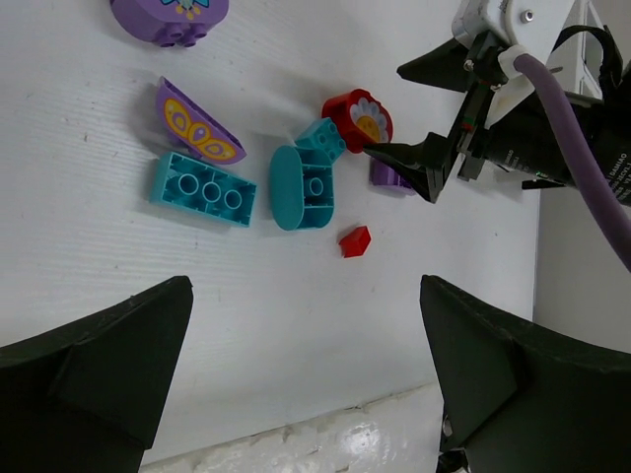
The straight-line distance between the gripper tips and the red lego at 356,241 is 204 mm.
The purple brick at 191,127 lies ahead of the gripper tips, along the gripper axis, by 115 mm.
Lining my fingers up with the purple brick at 191,127 takes a sideways move of 69 mm to the left.
